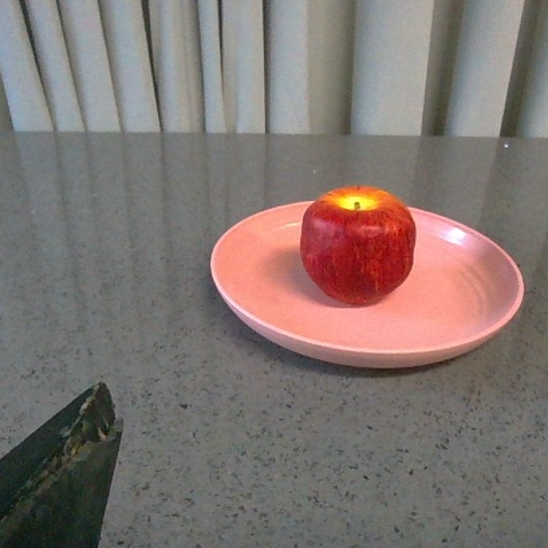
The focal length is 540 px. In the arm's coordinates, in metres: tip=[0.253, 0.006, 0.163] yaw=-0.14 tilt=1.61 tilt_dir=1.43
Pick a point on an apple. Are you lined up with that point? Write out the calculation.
Apple: pixel (358, 245)
Where the gripper would land if lowered straight down: below the image
Gap right in the image: about 0.038 m
Gap up in the image: about 0.197 m
Image right, in the arm's axes = (cos(yaw), sin(yaw)) = (cos(-0.14), sin(-0.14)) = (0.990, -0.140)
Image up, in the arm's axes = (-sin(yaw), cos(yaw)) = (0.140, 0.990)
Move = gap right * image right + gap up * image up = 0.038 * (0.990, -0.140) + 0.197 * (0.140, 0.990) = (0.065, 0.190) m
Target = tip + move = (0.253, 0.006) + (0.065, 0.190) = (0.318, 0.196) m
Length of the move = sqrt(0.065^2 + 0.190^2) = 0.201 m
Lined up (within 0.02 m)? 0.201 >= 0.02, so no
